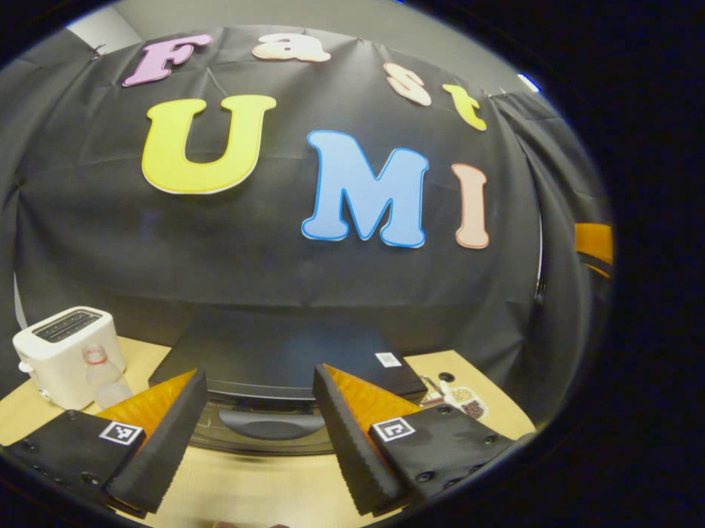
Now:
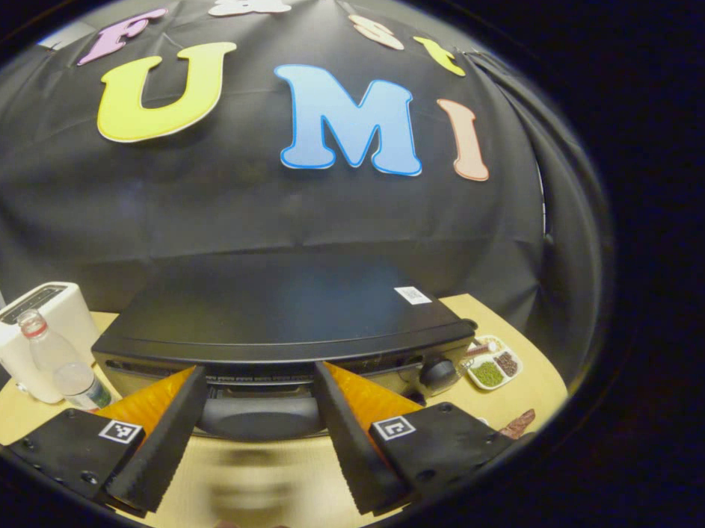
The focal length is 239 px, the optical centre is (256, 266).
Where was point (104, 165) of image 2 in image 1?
[144, 208]
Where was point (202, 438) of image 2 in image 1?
[203, 449]
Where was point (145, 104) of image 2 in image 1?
[188, 155]
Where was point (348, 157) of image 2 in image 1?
[360, 230]
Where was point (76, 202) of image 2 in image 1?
[113, 236]
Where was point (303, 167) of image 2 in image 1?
[320, 238]
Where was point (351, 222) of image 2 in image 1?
[354, 286]
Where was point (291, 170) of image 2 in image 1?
[308, 240]
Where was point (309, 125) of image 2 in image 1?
[330, 197]
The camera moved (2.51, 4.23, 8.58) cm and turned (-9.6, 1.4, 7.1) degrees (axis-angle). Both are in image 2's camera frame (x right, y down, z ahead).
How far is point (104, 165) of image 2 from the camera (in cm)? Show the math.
Same point in image 1: (144, 208)
Lens distortion: too large to triangulate
Depth ≈ 40.6 cm
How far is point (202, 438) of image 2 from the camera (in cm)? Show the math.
Same point in image 1: (203, 449)
Lens distortion: too large to triangulate
Depth ≈ 22.5 cm
